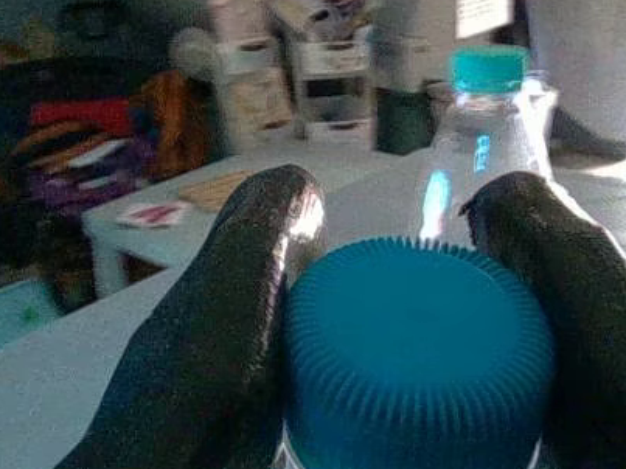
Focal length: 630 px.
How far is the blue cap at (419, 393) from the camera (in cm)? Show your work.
Physical size: about 2.6 cm
Edge pixels: (286, 387), (545, 399)
Size in pixels = sqrt((545 - 286)^2 + (399 - 387)^2) = 259 px
Distance = focal length * physical size / size in pixels = 630 * 2.6 / 259 = 6.3 cm
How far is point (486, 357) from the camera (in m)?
0.064
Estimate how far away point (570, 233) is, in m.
0.075
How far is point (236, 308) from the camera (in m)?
0.065
